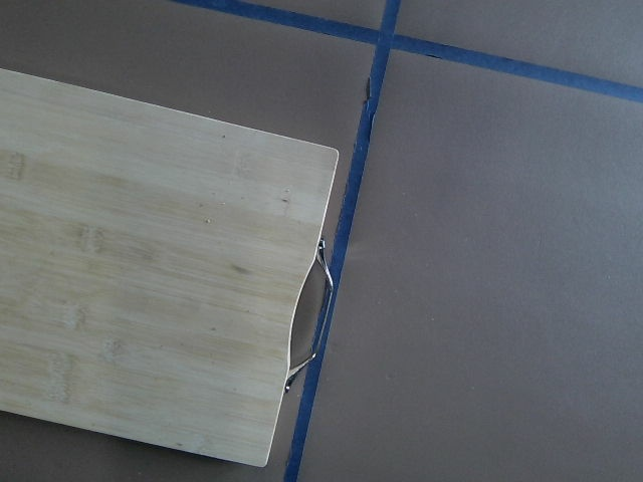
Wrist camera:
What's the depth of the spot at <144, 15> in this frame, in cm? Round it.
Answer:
~33 cm
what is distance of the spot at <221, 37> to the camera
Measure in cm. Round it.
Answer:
~33 cm
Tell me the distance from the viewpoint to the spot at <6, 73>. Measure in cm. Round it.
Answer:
~32 cm
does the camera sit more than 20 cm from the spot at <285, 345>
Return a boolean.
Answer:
true
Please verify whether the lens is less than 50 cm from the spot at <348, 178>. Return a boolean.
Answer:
true
